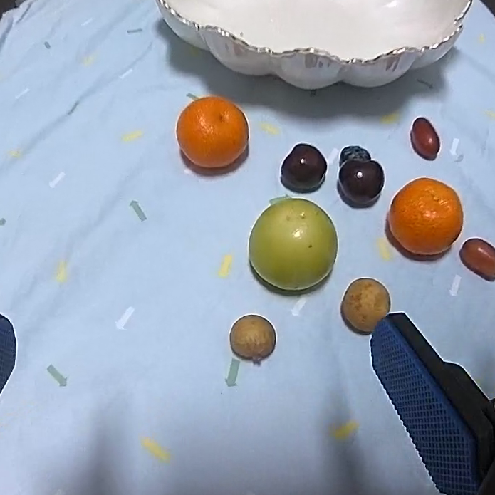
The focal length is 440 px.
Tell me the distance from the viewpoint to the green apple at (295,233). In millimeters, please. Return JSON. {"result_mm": 212}
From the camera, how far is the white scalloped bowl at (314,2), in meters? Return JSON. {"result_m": 0.399}
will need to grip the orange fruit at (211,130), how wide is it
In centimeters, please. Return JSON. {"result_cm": 4.6}
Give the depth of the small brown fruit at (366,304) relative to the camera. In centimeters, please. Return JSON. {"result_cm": 20.5}
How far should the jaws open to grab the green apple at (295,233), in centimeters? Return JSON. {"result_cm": 4.6}
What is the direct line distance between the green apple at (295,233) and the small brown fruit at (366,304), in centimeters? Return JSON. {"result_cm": 5.2}
